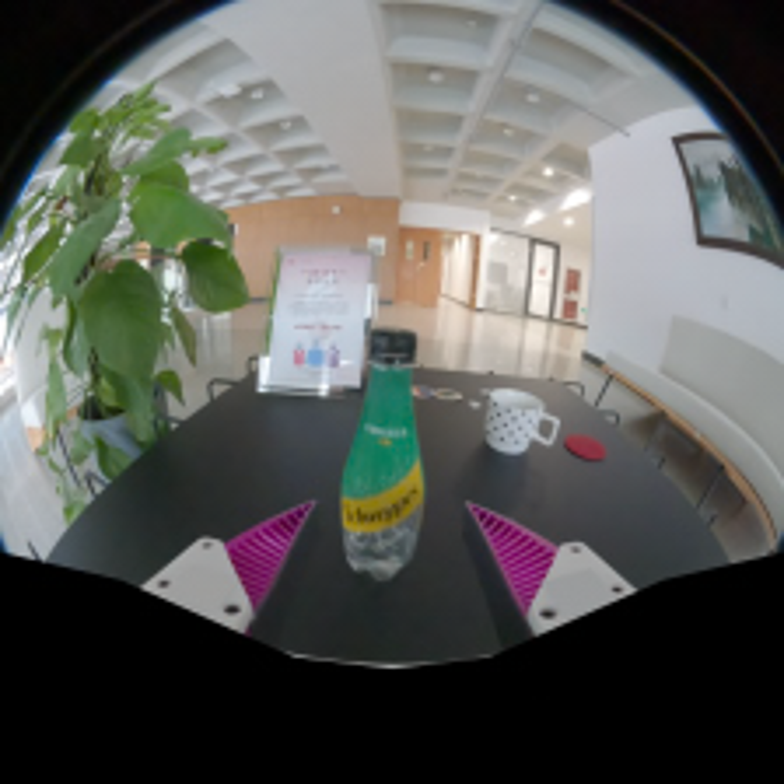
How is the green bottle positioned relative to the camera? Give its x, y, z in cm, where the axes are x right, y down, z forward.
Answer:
-0.6, 6.7, 19.6
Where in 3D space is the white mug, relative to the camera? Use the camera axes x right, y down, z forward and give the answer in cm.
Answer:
18.0, 4.6, 43.2
